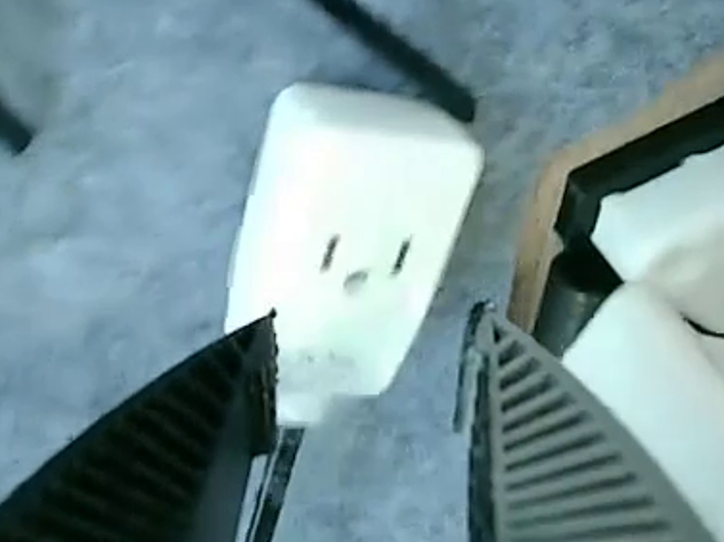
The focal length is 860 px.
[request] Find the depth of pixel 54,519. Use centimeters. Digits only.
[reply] 9.0
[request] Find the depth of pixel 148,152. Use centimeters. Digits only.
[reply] 14.6
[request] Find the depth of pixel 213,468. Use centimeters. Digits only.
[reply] 10.4
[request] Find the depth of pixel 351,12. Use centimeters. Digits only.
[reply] 14.0
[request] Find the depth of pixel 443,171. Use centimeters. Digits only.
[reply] 13.9
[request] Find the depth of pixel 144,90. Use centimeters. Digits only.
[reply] 14.0
